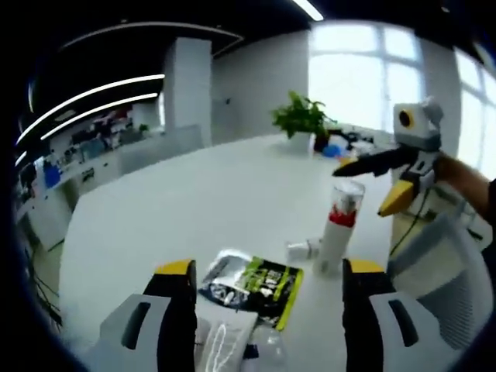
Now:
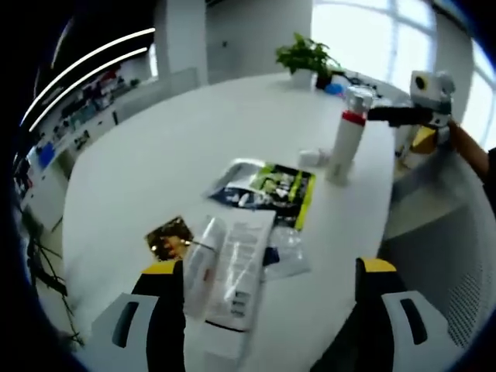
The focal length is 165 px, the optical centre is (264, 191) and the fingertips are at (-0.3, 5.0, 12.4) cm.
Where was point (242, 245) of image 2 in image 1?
[223, 343]
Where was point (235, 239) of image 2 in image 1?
[217, 336]
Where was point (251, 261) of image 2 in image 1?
[229, 358]
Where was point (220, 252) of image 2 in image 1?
[204, 345]
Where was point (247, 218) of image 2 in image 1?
[229, 318]
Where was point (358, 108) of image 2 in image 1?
[347, 208]
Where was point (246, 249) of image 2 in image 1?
[226, 347]
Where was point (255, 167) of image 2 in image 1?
[242, 262]
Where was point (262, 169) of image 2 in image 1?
[249, 264]
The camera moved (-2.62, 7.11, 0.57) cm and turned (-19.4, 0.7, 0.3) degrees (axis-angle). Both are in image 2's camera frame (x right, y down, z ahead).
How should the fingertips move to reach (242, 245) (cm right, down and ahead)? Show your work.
Same point in image 1: (223, 343)
Lens distortion: too large to triangulate
Depth by eye ~ 17.6 cm
Right of the camera ~ -2.4 cm
Down from the camera ~ 6.1 cm
Offset = (right, down, depth) - fingertips = (-2.4, 6.1, 17.6) - (-0.3, 5.0, 12.4) = (-2.1, 1.1, 5.2) cm
Is that point where the fingertips would close? no
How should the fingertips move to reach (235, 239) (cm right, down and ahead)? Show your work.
Same point in image 1: (217, 336)
Lens distortion: too large to triangulate
Depth by eye ~ 18.3 cm
Right of the camera ~ -3.3 cm
Down from the camera ~ 5.5 cm
Offset = (right, down, depth) - fingertips = (-3.3, 5.5, 18.3) - (-0.3, 5.0, 12.4) = (-3.0, 0.5, 5.9) cm
Is that point where the fingertips would close? no
